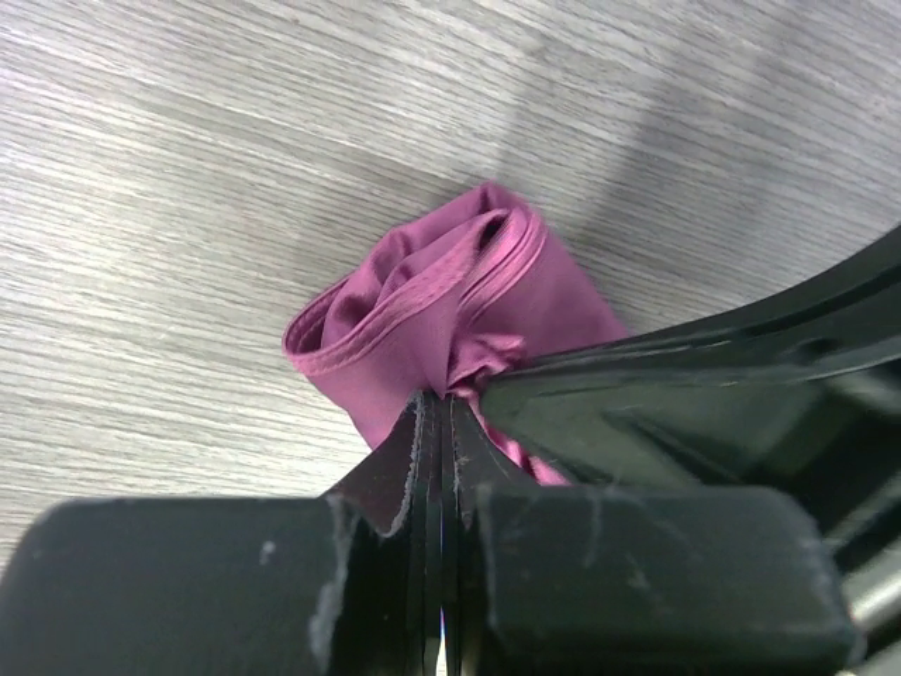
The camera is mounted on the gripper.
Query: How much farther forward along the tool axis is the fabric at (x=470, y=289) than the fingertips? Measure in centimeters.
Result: The fabric at (x=470, y=289): 2 centimeters.
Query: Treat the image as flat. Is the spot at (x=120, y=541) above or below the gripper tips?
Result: The spot at (x=120, y=541) appears below the gripper tips in the image.
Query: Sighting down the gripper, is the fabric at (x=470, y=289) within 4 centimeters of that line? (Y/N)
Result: Y
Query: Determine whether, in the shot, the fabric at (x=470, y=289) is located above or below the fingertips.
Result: In the shot, the fabric at (x=470, y=289) is above the fingertips.
